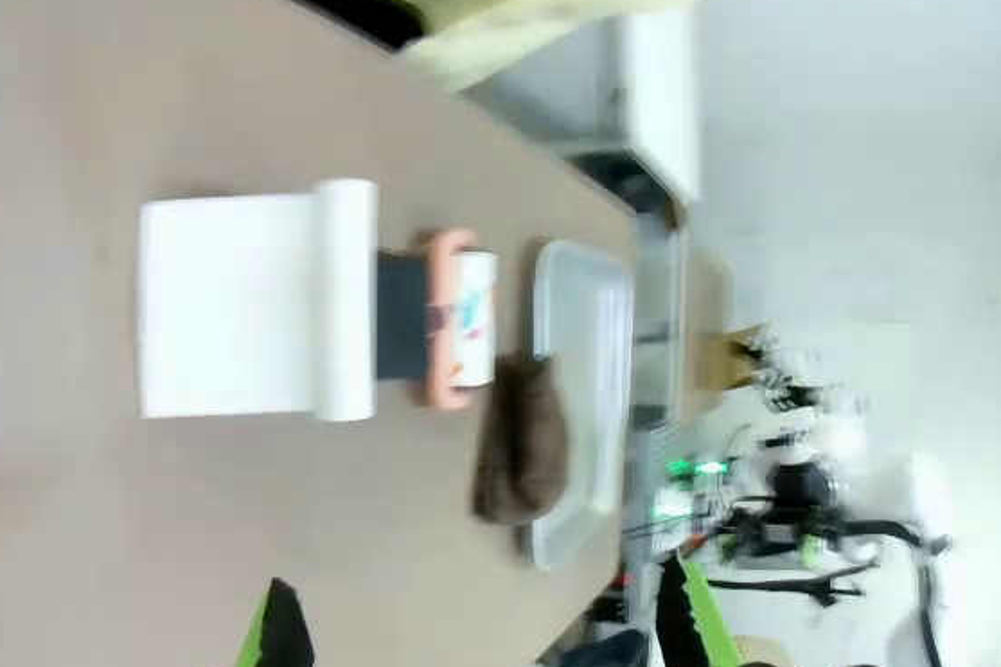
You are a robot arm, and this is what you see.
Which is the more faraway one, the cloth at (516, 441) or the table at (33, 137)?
The cloth
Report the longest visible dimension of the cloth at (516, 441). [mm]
About 165mm
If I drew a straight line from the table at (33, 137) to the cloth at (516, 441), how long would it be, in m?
About 0.477m
